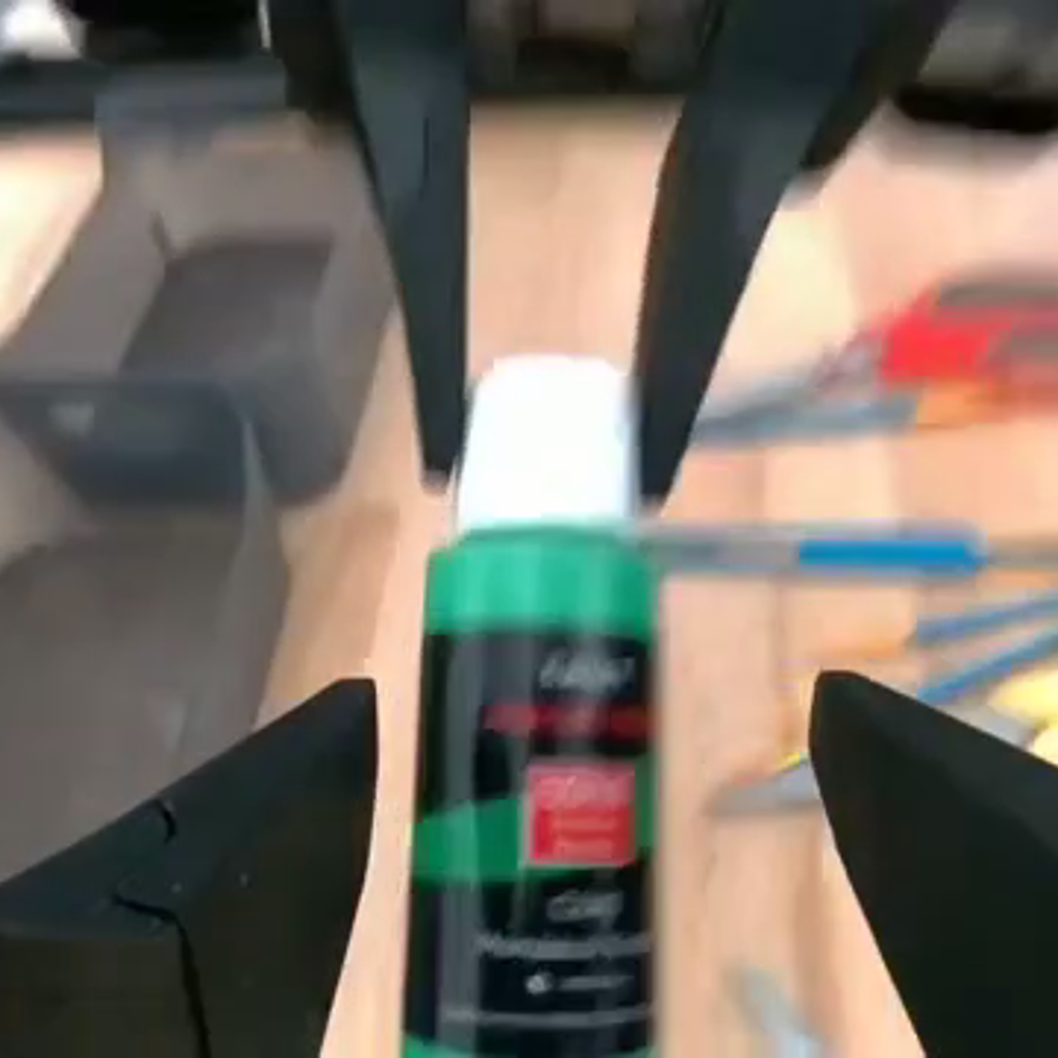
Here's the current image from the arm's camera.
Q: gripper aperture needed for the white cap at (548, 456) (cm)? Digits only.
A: 2.3
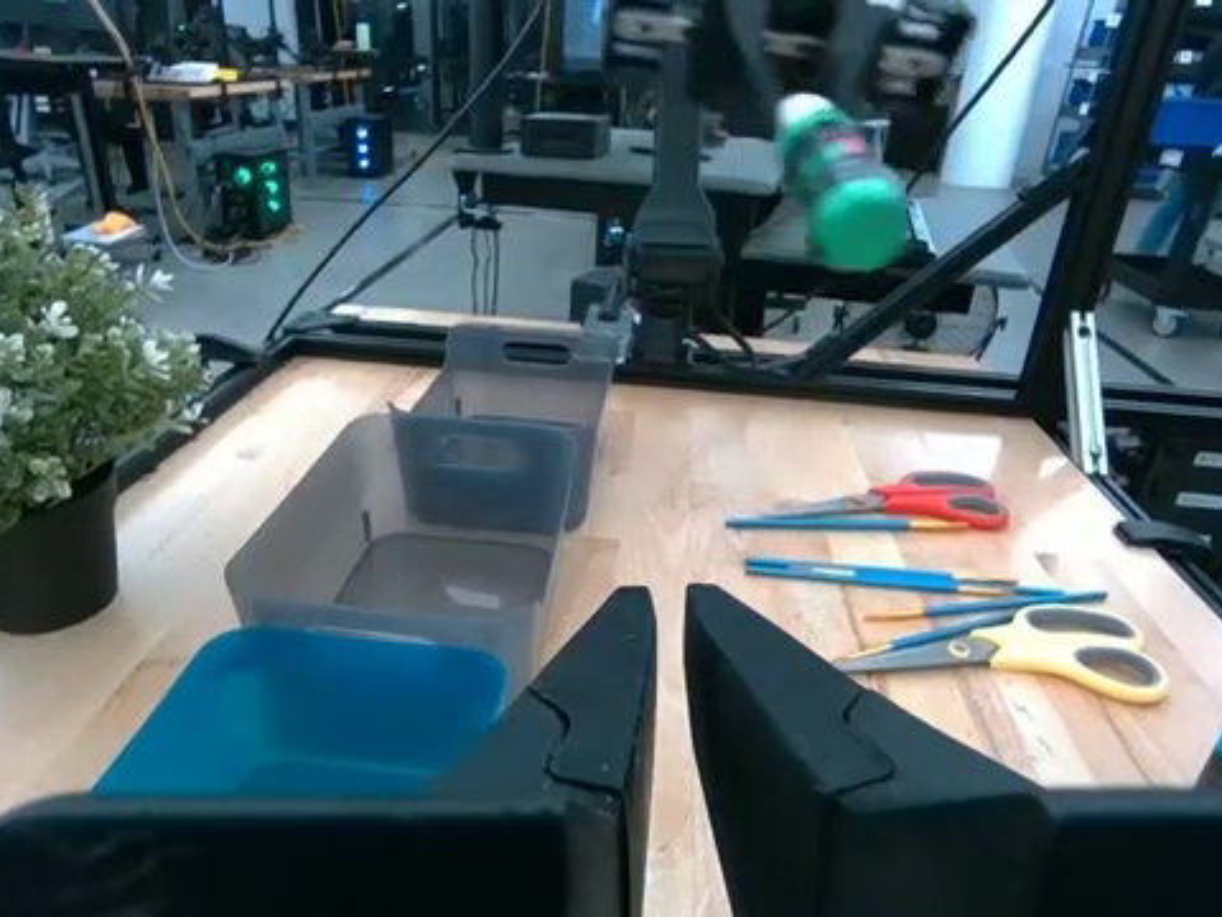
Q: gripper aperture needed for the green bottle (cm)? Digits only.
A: 3.1
